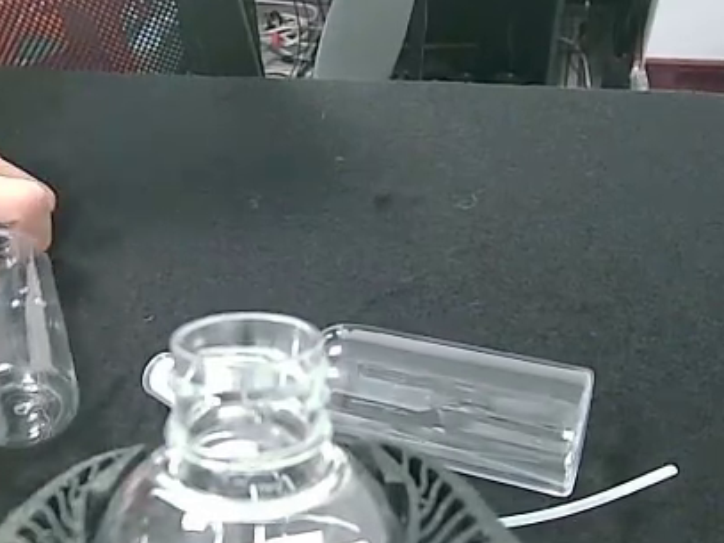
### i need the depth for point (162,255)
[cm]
~32.8 centimetres

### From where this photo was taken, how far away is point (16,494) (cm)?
~25.6 centimetres

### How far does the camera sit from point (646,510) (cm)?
~24.5 centimetres

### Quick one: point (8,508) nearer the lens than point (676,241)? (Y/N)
Y

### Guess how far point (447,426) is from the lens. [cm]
~26.6 centimetres

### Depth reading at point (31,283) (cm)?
~30.4 centimetres

